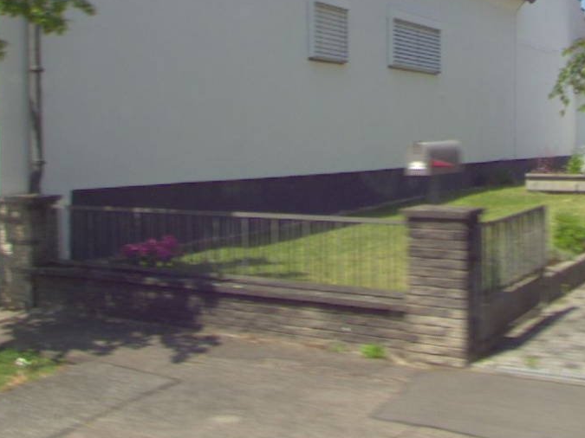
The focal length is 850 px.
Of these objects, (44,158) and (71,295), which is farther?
(44,158)

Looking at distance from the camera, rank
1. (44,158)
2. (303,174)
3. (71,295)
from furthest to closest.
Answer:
(303,174)
(44,158)
(71,295)

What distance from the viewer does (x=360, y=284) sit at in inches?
268

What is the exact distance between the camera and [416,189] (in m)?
15.3

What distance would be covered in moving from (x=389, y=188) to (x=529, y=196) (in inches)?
104

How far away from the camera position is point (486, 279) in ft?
18.6

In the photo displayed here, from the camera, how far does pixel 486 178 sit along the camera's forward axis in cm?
1806

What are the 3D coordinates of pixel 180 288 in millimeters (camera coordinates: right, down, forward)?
(-875, 515, 6815)

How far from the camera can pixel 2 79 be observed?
7.84 meters

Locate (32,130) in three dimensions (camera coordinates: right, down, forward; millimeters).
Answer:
(-2447, -819, 8088)

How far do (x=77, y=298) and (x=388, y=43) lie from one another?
27.2ft

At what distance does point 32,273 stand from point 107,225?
4.47ft

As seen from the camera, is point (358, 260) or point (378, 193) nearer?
point (358, 260)

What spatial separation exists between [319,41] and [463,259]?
7317 millimetres

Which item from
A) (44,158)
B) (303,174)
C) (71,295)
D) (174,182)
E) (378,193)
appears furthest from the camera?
(378,193)

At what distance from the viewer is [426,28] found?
15226mm

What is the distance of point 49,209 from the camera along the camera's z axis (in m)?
7.81

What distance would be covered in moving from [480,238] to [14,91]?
185 inches

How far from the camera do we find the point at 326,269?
814cm

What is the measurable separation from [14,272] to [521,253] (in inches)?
178

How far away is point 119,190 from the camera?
9155 millimetres

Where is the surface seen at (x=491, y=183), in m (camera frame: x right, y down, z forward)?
(4.22, -0.72, 17.80)

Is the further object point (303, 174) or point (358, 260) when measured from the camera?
point (303, 174)
